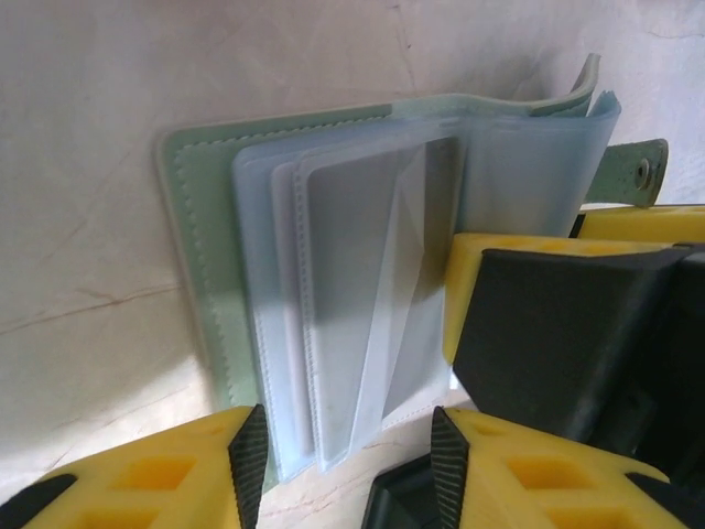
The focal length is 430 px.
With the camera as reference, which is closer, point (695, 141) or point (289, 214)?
point (289, 214)

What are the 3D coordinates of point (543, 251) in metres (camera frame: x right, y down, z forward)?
(0.043, -0.003, 0.093)

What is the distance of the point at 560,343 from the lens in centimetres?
8.9

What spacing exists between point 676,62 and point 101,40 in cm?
24.0

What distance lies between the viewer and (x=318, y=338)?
0.373 ft

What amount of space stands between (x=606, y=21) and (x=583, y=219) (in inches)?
2.99

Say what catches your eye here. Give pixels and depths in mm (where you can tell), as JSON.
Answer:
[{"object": "card holder", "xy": [198, 220], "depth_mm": 92}, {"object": "metal snap", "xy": [642, 171], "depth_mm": 140}, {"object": "clear sleeves", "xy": [353, 276]}]

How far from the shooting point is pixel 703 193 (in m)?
0.29

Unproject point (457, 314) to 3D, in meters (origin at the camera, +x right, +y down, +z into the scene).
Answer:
(0.030, 0.013, 0.118)

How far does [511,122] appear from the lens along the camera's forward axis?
11.2 centimetres

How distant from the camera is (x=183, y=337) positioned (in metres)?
0.10

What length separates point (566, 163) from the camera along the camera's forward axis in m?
0.11

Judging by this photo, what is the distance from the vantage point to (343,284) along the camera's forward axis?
0.11 metres

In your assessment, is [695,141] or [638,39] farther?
[695,141]

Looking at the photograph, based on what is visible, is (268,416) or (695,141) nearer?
(268,416)

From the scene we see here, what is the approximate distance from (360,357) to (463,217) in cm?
5.1

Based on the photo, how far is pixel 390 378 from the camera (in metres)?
0.14

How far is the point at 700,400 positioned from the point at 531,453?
33mm
